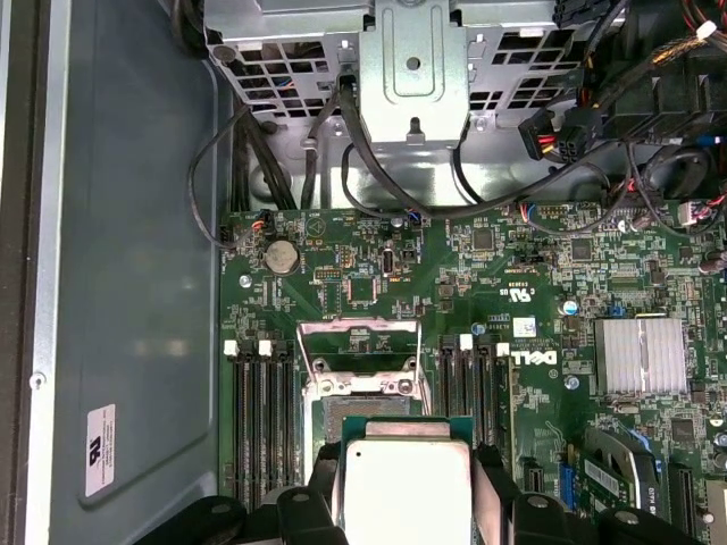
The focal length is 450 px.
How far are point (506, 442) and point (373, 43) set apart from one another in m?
0.220

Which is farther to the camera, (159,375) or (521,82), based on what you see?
(521,82)

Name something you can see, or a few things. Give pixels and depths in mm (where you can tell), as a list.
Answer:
- cpu cover (359,326)
- motherboard (375,261): 276 mm
- drive cage (409,69): 200 mm
- finned heatsink (641,353): 251 mm

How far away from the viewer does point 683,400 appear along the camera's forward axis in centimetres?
25.8

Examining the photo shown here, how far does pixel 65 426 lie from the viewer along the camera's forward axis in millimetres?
145

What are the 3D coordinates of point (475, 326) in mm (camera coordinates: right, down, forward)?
(67, 27, 264)

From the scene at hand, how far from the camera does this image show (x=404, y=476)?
0.145 meters

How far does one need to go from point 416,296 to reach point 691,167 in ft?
0.591

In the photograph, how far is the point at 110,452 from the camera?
0.171m

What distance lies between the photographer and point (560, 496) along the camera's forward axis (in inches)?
10.18

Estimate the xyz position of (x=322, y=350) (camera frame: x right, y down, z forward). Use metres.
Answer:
(-0.024, 0.042, 0.273)

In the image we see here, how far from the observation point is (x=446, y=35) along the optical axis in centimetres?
20.0

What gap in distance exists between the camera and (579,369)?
26.3cm

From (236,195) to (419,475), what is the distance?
0.717 feet

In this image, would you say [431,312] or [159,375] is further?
[431,312]

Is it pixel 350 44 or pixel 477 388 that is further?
pixel 477 388

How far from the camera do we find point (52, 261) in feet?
0.433

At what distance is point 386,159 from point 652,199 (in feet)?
0.529
